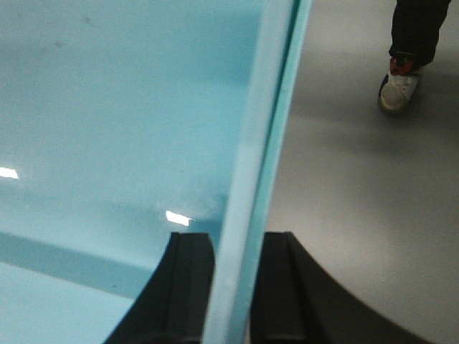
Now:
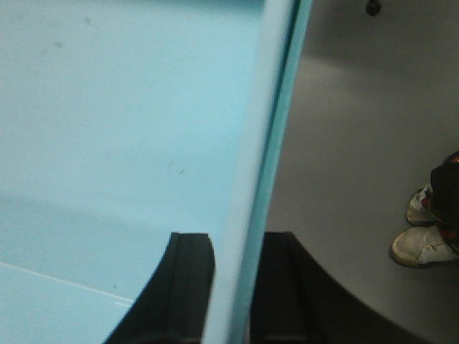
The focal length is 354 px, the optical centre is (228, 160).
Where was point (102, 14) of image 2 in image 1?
[103, 14]
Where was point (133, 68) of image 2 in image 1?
[135, 68]
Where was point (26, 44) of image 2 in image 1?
[28, 44]
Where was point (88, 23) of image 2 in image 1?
[90, 23]
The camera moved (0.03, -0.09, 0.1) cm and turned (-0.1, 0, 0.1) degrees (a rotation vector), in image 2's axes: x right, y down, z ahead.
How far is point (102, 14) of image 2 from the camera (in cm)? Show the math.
Match in image 1: (103, 14)
Lens distortion: small
With the camera's turn undone = (103, 14) rotated by (0.1, 0, -0.1) degrees = (103, 13)
Disparity in x = 103 − 102 = 1 px, too small to triangulate
Estimated depth ≈ 21.3 cm
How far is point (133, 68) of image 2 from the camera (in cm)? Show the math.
Match in image 1: (135, 68)
Lens distortion: small
With the camera's turn undone = (135, 68) rotated by (0.1, 0, -0.1) degrees = (135, 68)
Disparity in x = 135 − 133 = 2 px, too small to triangulate
Estimated depth ≈ 20.9 cm
